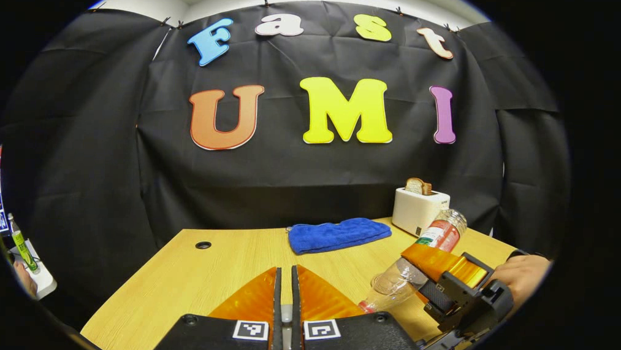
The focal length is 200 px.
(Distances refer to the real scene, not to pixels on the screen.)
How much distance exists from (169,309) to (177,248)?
29.9 centimetres

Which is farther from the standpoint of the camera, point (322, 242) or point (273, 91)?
point (273, 91)

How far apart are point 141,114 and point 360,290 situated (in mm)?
1028

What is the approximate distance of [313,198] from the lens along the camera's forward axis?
26.92 inches

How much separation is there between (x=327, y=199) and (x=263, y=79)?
0.581m

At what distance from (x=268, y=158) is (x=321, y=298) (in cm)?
61.3

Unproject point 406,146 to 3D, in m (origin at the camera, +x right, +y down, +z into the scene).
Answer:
(0.383, -0.132, 0.705)

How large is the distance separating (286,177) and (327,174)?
0.142 meters

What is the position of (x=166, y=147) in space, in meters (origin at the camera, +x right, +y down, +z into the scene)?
(-0.553, -0.134, 0.606)

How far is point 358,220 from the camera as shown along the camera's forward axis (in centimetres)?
67.0

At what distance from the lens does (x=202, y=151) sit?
2.105 ft

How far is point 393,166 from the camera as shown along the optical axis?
0.704 metres

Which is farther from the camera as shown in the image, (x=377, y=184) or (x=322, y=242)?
(x=377, y=184)

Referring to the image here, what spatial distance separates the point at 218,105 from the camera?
655 mm

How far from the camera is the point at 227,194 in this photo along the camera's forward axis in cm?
65.3

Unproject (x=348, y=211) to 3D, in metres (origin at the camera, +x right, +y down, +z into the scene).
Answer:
(0.143, 0.151, 0.705)

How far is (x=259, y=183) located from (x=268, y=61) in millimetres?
576

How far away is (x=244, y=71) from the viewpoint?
0.668 metres

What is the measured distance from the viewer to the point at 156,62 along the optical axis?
22.64 inches

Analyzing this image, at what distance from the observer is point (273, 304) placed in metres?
0.085
